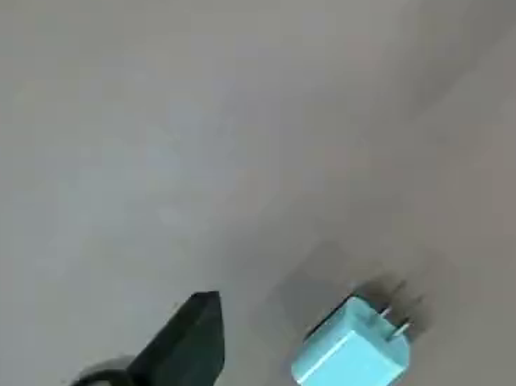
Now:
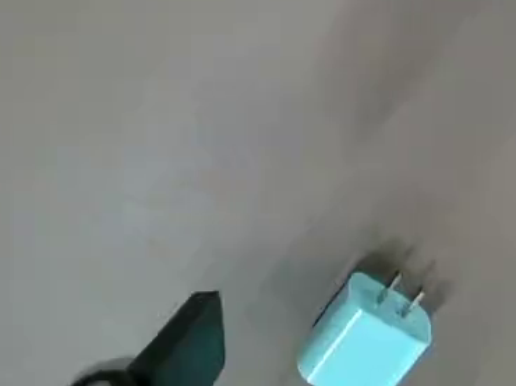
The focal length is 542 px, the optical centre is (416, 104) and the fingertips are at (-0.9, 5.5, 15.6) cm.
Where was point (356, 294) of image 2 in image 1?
[350, 317]
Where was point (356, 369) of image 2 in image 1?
[342, 380]
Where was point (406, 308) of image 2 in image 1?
[391, 335]
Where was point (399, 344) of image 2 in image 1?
[381, 365]
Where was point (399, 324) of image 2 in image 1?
[383, 348]
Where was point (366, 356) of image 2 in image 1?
[352, 370]
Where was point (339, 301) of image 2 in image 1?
[334, 321]
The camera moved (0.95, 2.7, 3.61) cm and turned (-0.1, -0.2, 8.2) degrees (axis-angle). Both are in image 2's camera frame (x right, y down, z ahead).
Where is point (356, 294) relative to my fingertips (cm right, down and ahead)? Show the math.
Match in image 1: (350, 317)
Lens distortion: small
With the camera's turn undone = (350, 317) rotated by (0.1, 0.2, -8.2) degrees = (383, 323)
Parallax in y = 323 - 294 = 29 px
Pixels from centre = 323 - 104 = 219 px
Depth = (focal length * move down - pixels from centre * move ahead) / parallax = (542 * 2.7 - 219 * 3.61) / 29 = (1463.4 - 790.59) / 29 = 672.81 / 29 = 23.2 cm
Right of the camera = (x - centre x) * depth / focal length = (356 - 416) * 23.2 / 542 = -2.6 cm
Down from the camera = (y - centre y) * depth / focal length = (294 - 104) * 23.2 / 542 = 8.1 cm
Offset = (right, down, depth) - fingertips = (-2.6, 8.1, 23.2) - (-0.9, 5.5, 15.6) = (-1.7, 2.6, 7.6) cm
Would closing now pinch that exact spot? no
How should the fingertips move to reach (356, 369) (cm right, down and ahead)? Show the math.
Match in image 1: (342, 380)
Lens distortion: small
With the camera's turn undone = (342, 380) rotated by (0.1, 0.2, -8.2) degrees = (384, 386)
Parallax in x = 384 - 356 = 28 px
Pixels from centre = 384 - 416 = -32 px
Depth = (focal length * move right - pixels from centre * move ahead) / parallax = (542 * 0.95 - (-32) * 3.61) / 28 = (514.9 - (-115.52)) / 28 = 630.42 / 28 = 22.5 cm
Right of the camera = (x - centre x) * depth / focal length = (356 - 416) * 22.5 / 542 = -2.5 cm
Down from the camera = (y - centre y) * depth / focal length = (369 - 104) * 22.5 / 542 = 11.0 cm
Offset = (right, down, depth) - fingertips = (-2.5, 11.0, 22.5) - (-0.9, 5.5, 15.6) = (-1.6, 5.5, 6.9) cm
Would closing now pinch that exact spot? no
